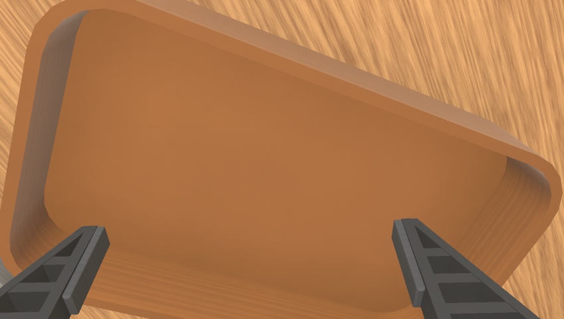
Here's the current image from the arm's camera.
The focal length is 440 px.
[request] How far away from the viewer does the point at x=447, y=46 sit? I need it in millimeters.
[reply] 196 mm
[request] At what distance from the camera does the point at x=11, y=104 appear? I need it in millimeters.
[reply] 190 mm
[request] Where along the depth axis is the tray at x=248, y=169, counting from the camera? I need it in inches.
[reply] 8.3 in
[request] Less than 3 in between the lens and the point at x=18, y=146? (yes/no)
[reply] No
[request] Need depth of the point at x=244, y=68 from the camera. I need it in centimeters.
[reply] 18.9 cm
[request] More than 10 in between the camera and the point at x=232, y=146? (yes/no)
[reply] No
